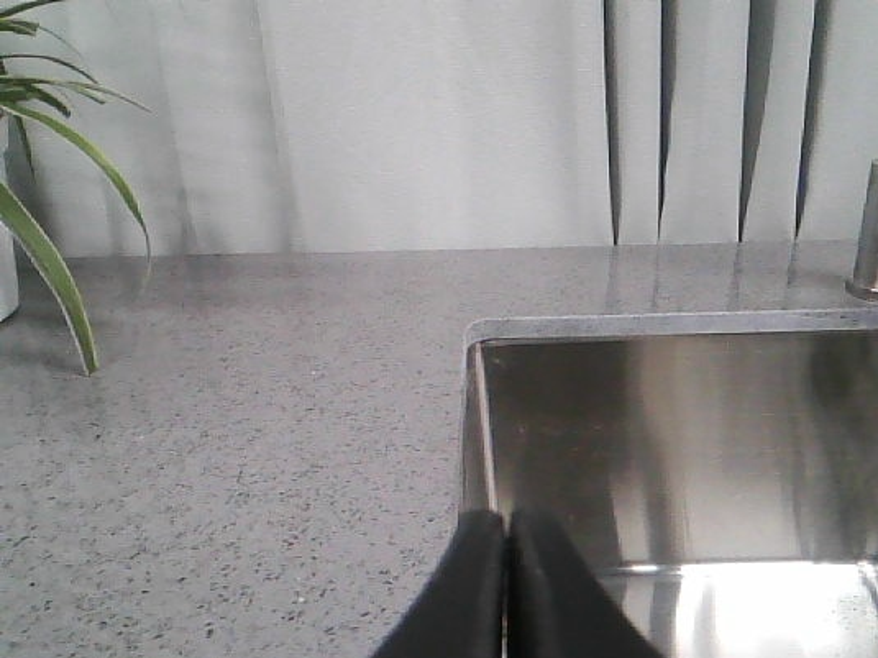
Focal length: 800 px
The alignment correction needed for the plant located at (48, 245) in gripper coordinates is 0.250 metres left and 0.035 metres down.
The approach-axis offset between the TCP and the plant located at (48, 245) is 0.350 metres.
